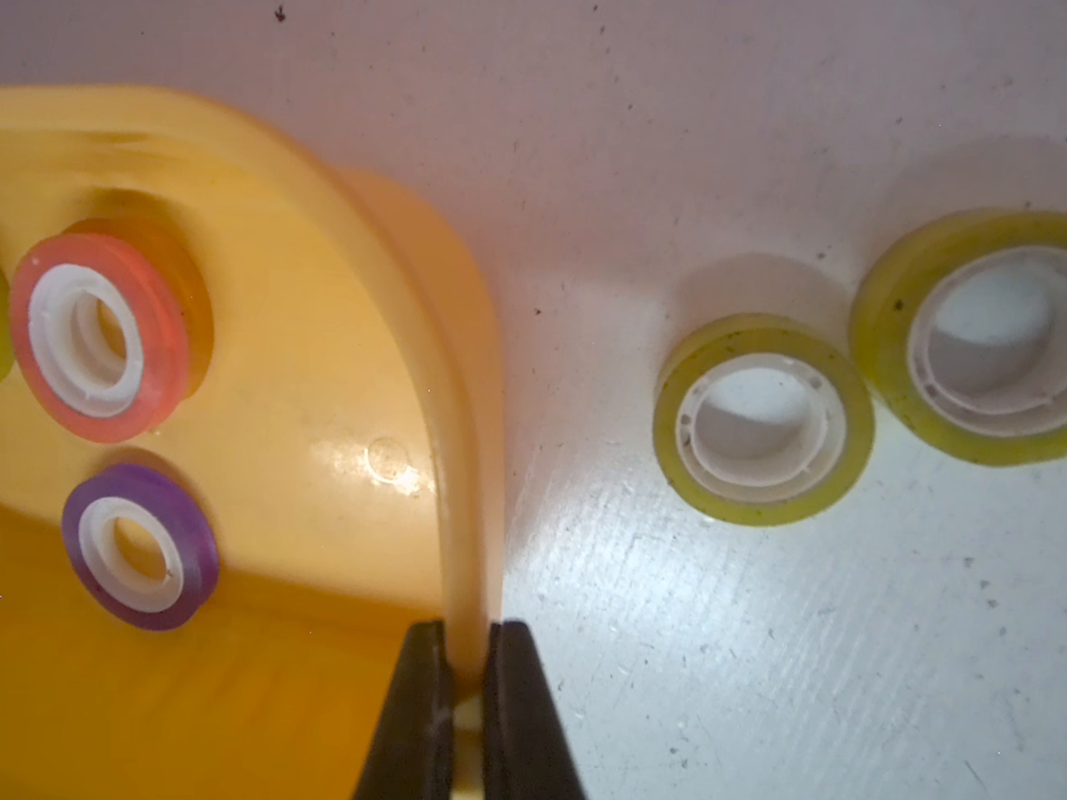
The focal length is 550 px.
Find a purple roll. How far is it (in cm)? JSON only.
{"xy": [136, 493], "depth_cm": 17.8}
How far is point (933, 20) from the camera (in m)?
0.119
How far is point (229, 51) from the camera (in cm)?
17.5
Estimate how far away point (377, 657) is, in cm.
17.2
